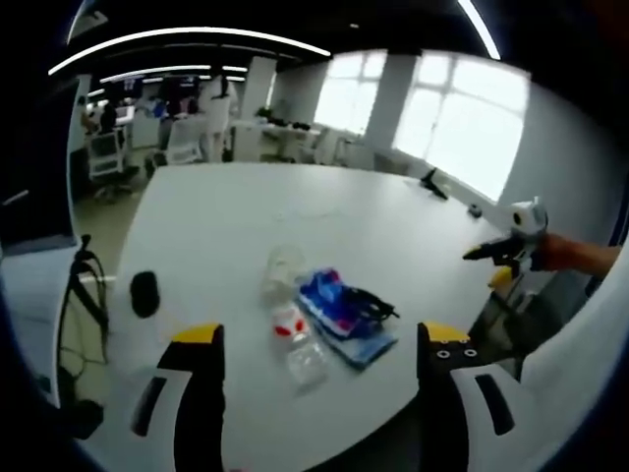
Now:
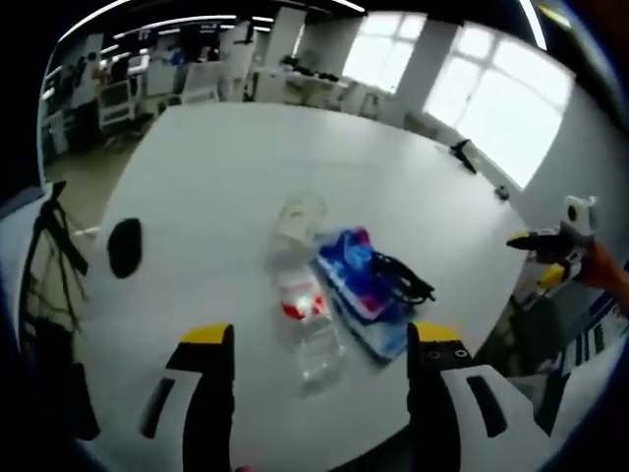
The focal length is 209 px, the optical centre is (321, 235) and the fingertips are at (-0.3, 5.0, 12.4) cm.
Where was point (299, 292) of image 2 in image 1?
[285, 318]
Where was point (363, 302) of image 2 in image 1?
[337, 324]
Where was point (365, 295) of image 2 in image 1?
[339, 319]
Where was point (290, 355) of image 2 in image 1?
[284, 365]
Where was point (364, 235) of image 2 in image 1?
[334, 274]
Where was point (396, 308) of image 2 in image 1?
[366, 326]
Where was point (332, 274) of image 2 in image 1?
[311, 307]
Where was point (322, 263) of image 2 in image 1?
[303, 298]
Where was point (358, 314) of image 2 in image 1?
[334, 333]
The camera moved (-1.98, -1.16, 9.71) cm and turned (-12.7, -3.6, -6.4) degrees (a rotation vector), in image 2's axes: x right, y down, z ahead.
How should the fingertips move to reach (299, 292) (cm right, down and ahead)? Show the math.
In image 1: (285, 318)
Lens distortion: too large to triangulate
Depth by eye ≈ 21.7 cm
Right of the camera ≈ -2.4 cm
Down from the camera ≈ 6.1 cm
From the fingertips = (right, down, depth) - fingertips = (-2.4, 6.1, 21.7) - (-0.3, 5.0, 12.4) = (-2.1, 1.1, 9.3) cm
Would closing now pinch that exact spot? no
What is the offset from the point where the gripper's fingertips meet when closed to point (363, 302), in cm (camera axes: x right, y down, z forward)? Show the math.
In image 1: (337, 324)
Lens distortion: too large to triangulate
Depth by eye ≈ 27.2 cm
Right of the camera ≈ 5.7 cm
Down from the camera ≈ 9.1 cm
From the fingertips = (right, down, depth) - fingertips = (5.7, 9.1, 27.2) - (-0.3, 5.0, 12.4) = (6.0, 4.1, 14.8) cm
Would closing now pinch that exact spot? no
